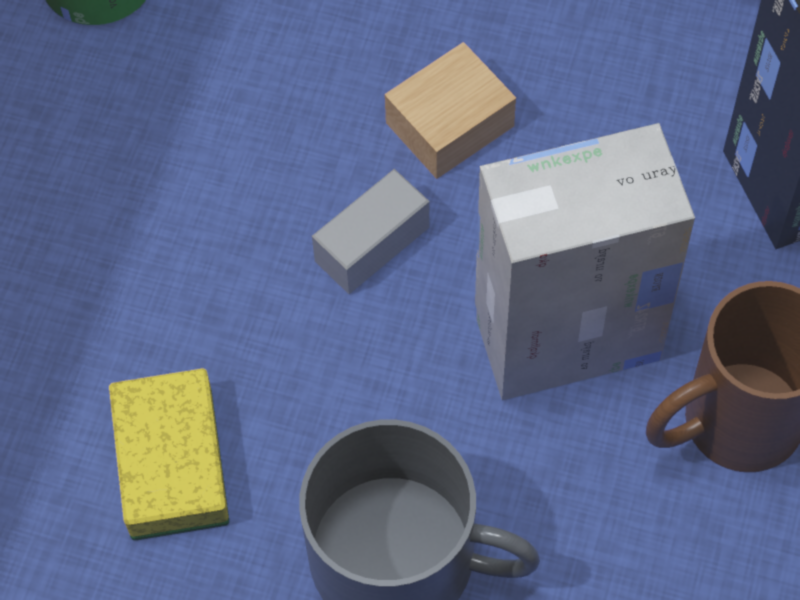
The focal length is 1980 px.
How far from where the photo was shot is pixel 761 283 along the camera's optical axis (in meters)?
1.056

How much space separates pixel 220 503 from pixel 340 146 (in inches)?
9.96

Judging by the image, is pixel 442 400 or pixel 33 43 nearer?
pixel 442 400

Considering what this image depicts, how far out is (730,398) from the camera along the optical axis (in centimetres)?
104.6

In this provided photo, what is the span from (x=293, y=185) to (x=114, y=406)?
0.613ft

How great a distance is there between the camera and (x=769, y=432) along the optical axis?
3.504 feet

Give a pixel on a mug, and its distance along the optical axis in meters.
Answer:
(730, 407), 1.055 meters

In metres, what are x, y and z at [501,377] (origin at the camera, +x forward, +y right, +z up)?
(1.121, 0.057, -0.044)

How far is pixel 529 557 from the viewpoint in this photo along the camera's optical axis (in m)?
1.038

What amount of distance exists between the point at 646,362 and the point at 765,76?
0.178 m

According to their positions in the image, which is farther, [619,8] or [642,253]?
[619,8]

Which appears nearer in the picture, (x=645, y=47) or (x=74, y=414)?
(x=74, y=414)

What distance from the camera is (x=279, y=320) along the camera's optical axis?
116.8 centimetres

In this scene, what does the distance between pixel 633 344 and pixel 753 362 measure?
76mm

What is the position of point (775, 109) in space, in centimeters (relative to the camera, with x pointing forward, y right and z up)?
(110.4, 20.9, 10.6)

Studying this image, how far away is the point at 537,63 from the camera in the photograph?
48.99 inches

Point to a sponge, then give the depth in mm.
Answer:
(168, 454), 1100 mm

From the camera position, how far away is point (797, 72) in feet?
3.460

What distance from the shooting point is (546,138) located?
122.0 cm
